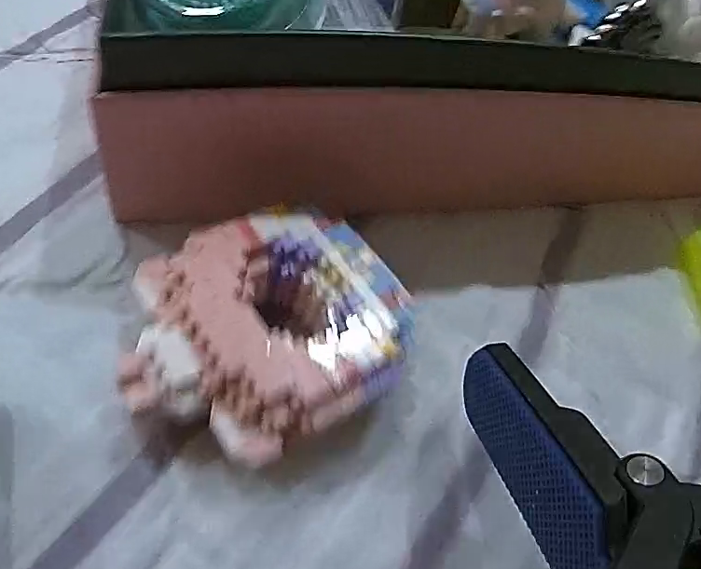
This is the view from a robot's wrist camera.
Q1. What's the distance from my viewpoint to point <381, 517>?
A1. 12 centimeters

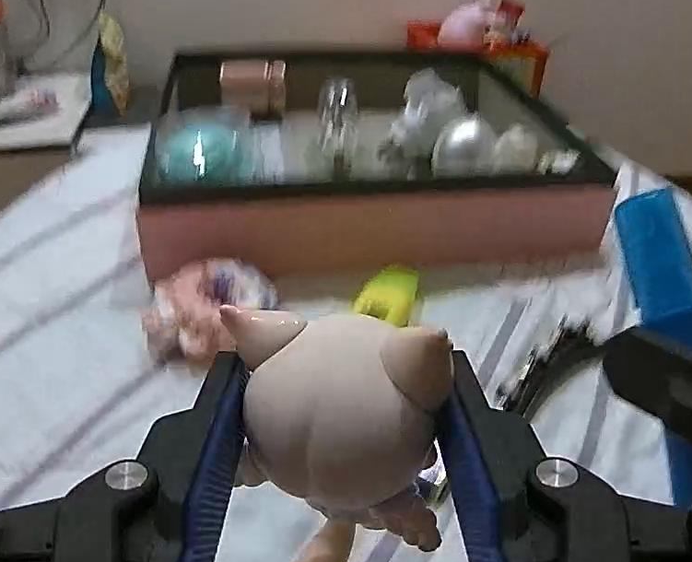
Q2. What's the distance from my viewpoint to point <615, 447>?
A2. 22 centimeters

